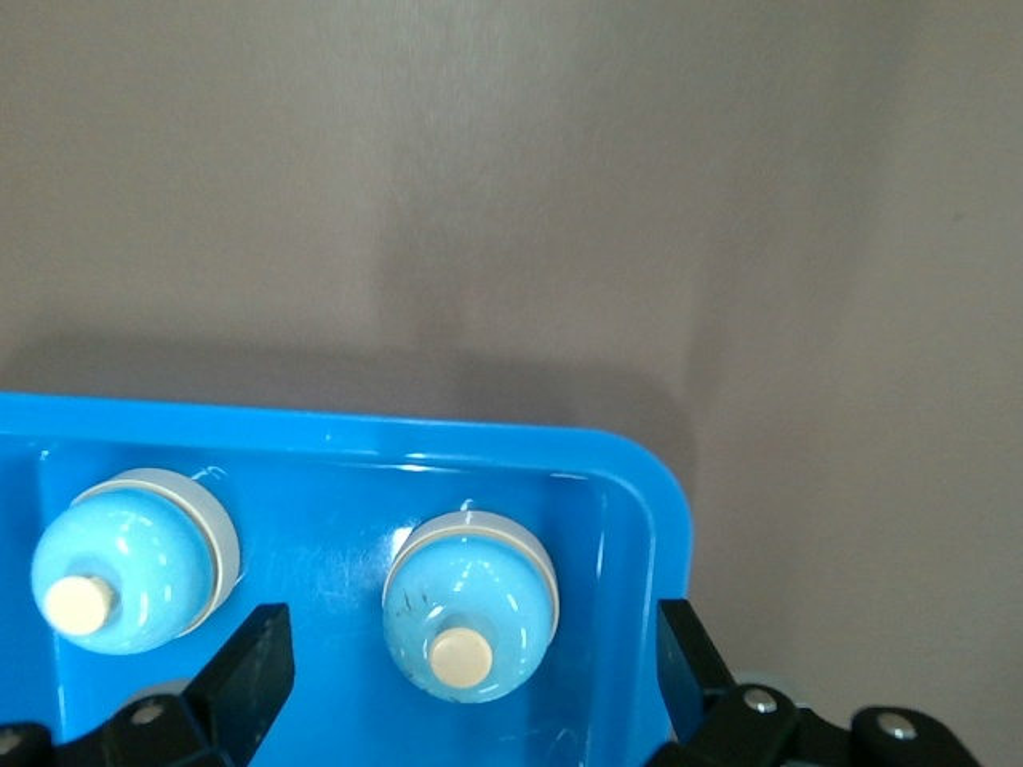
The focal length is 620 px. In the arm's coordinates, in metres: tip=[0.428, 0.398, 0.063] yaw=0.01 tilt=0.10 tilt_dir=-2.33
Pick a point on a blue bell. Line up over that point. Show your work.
Blue bell: at (467, 608)
Where the gripper would land: (488, 550)
Offset right in the picture ~ -0.005 m
Offset up in the picture ~ -0.013 m
Picture right, in the arm's axes = (cos(yaw), sin(yaw)) = (cos(0.01), sin(0.01)) = (1.000, 0.010)
Picture up, in the arm's axes = (-sin(yaw), cos(yaw)) = (-0.010, 1.000)
Move = offset right * picture right + offset up * picture up = -0.005 * (1.000, 0.010) + (-0.013) * (-0.010, 1.000) = (-0.005, -0.013) m
Target = tip + move = (0.428, 0.398) + (-0.005, -0.013) = (0.423, 0.385) m
Distance to move = sqrt((-0.005)**2 + (-0.013)**2) = 0.014 m
Lined up before moving (within 0.02 m)? 0.014 < 0.02, so yes
